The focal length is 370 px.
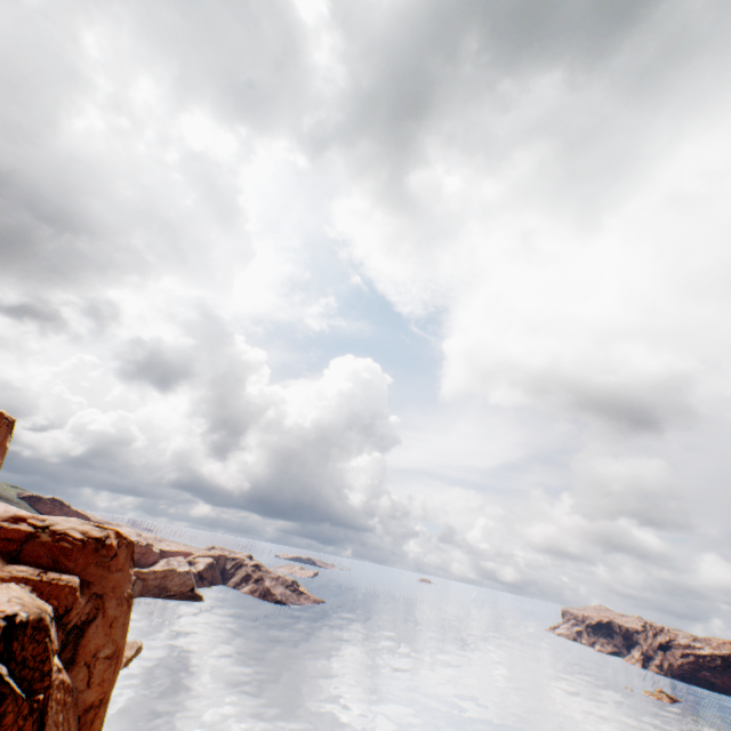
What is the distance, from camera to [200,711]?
4791 cm

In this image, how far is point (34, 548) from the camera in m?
36.6

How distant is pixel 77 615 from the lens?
35188mm

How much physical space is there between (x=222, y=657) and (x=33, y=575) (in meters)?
47.4

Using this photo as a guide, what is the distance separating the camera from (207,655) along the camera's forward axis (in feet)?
219

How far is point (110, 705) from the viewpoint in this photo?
45156 millimetres

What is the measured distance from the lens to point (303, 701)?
56.1m

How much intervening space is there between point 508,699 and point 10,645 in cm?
8918

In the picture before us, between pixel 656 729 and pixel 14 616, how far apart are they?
113m

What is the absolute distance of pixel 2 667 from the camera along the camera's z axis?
21078 millimetres

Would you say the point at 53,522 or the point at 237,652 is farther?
the point at 237,652

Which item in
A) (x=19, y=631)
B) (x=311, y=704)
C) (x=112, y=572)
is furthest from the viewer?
(x=311, y=704)

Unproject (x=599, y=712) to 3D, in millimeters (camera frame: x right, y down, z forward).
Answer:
(49847, 73978, 78000)

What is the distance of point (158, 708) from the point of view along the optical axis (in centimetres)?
4650

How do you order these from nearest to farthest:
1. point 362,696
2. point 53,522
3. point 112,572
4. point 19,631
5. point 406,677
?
point 19,631, point 53,522, point 112,572, point 362,696, point 406,677

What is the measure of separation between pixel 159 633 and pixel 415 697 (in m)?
51.0

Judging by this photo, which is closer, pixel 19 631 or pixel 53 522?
pixel 19 631

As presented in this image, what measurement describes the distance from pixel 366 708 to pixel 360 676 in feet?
47.8

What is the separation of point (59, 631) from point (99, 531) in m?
10.9

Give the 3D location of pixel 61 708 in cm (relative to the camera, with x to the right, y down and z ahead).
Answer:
(-2452, 2764, 2944)

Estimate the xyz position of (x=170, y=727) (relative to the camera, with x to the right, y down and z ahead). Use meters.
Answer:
(-23.01, 42.72, 43.19)

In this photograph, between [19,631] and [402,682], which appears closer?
[19,631]

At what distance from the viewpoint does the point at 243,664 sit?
6581 cm
